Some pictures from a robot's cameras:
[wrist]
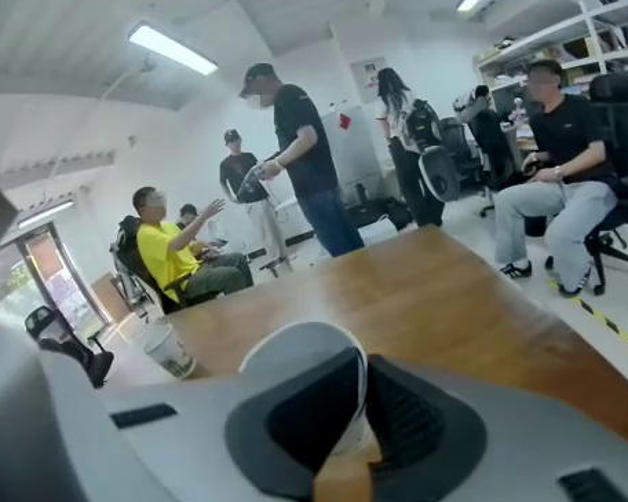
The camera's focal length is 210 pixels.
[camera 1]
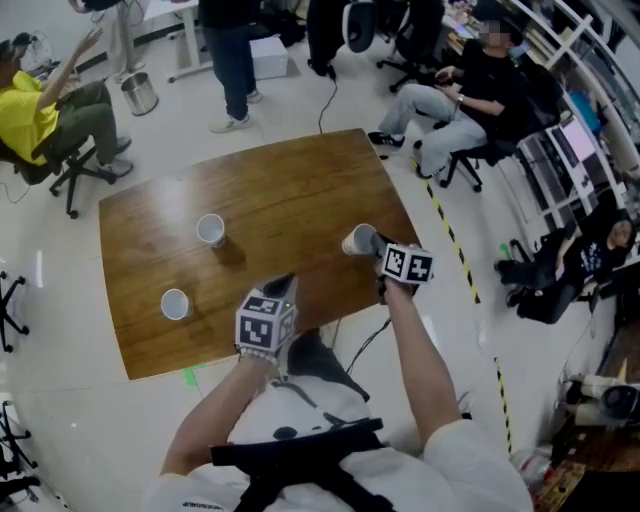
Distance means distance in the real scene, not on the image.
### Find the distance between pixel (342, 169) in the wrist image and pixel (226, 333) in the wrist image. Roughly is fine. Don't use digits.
Two hundred twenty-seven centimetres

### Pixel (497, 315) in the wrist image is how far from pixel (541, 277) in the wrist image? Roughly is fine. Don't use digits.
One hundred thirty centimetres

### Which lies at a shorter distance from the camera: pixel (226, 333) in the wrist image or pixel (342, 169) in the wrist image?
Pixel (226, 333) in the wrist image

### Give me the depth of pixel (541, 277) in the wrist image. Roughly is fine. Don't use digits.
Seventy-nine centimetres

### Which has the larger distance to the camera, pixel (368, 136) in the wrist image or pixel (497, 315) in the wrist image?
Pixel (368, 136) in the wrist image

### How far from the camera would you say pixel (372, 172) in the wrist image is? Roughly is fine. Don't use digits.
Two hundred thirty-three centimetres

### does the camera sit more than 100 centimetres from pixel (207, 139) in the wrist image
Yes

